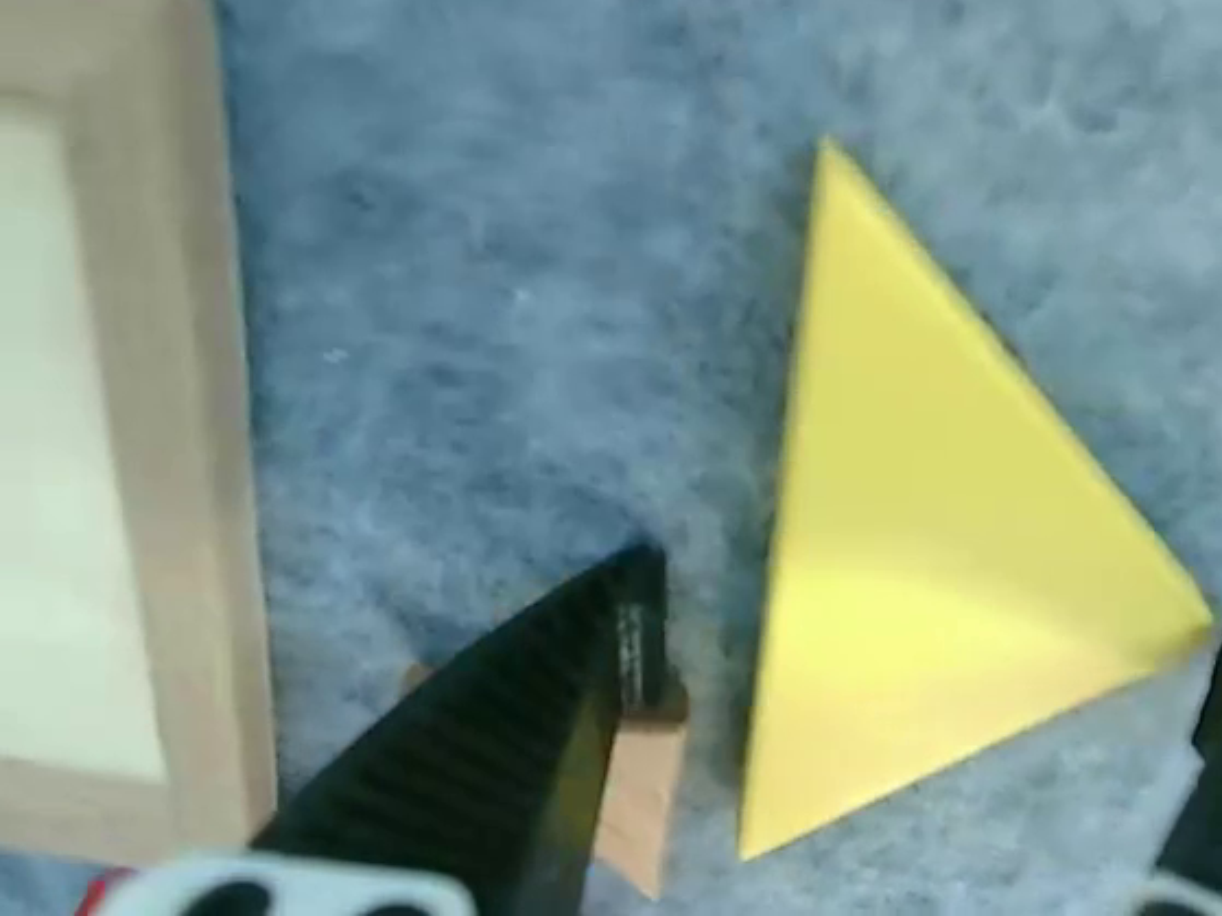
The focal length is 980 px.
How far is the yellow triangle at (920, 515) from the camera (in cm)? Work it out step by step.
Real size ≈ 4.1 cm
Endpoints: (777, 499), (1166, 545)
Size in pixels = sqrt((1166 - 777)^2 + (545 - 499)^2) = 392 px
Depth = focal length * real size / size in pixels = 980 * 4.1 / 392 = 10.2 cm
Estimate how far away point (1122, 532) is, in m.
0.101
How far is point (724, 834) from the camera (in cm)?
14.1
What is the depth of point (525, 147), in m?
0.088
